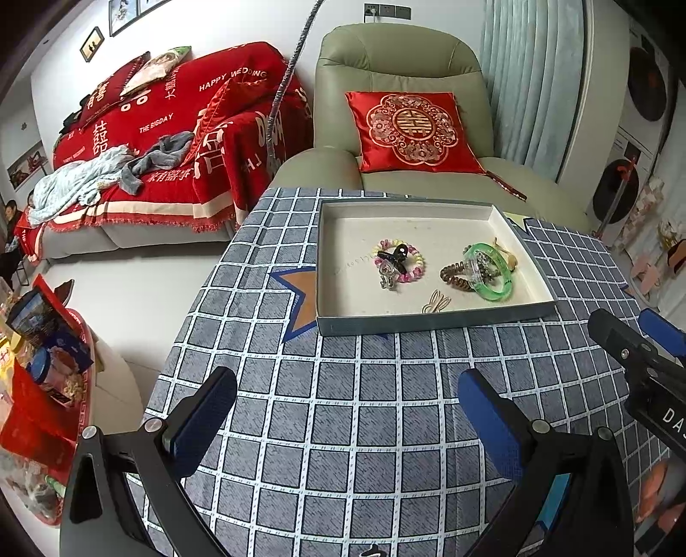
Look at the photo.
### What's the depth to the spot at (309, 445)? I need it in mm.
200 millimeters.

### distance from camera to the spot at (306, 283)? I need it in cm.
31.7 centimeters.

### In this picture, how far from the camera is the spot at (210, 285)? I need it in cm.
31.3 centimeters.

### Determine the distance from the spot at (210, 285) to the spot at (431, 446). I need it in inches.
12.3 inches.

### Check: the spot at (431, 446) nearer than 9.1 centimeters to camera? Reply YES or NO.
NO.

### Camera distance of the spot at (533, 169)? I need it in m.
0.797 meters.

